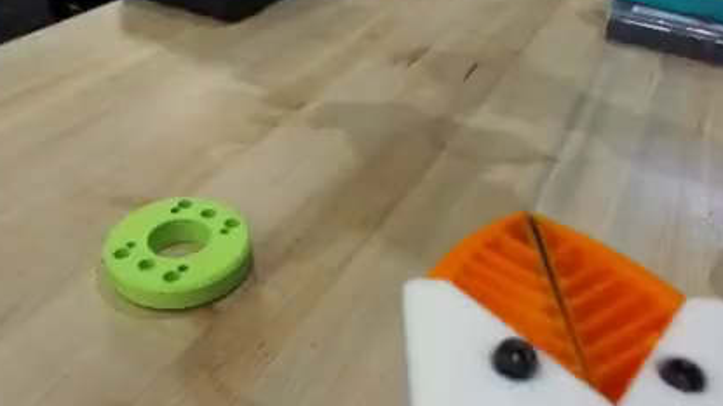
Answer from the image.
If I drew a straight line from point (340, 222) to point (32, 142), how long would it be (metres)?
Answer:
Around 0.263m.
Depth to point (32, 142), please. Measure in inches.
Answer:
Around 20.3in.
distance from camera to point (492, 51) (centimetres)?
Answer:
Around 71.8cm.
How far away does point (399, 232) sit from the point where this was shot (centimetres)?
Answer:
Around 45.0cm.
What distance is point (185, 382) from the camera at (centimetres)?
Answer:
Around 34.0cm.
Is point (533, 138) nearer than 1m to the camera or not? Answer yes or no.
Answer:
Yes.
